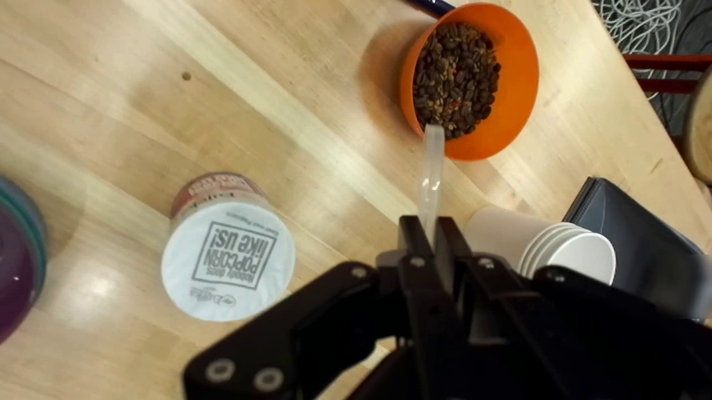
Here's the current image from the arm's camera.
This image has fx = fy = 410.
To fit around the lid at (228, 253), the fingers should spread 7.5 cm.
